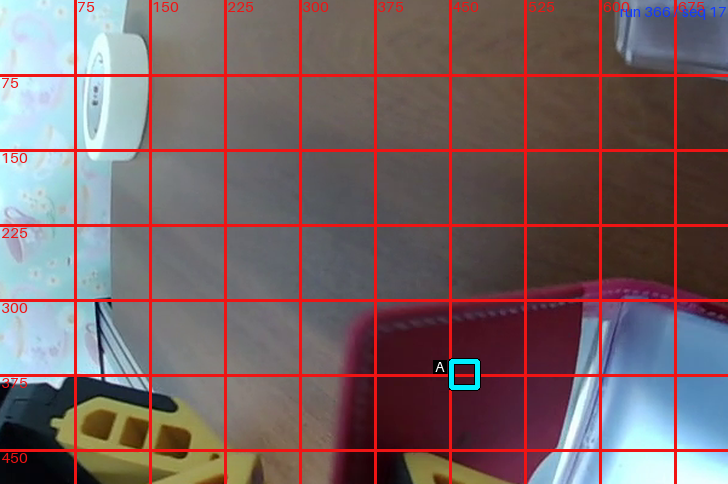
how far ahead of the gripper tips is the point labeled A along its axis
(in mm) around 10 millimeters
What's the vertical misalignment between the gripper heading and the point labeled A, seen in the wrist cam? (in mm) up 13 millimeters
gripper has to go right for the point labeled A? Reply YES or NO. YES
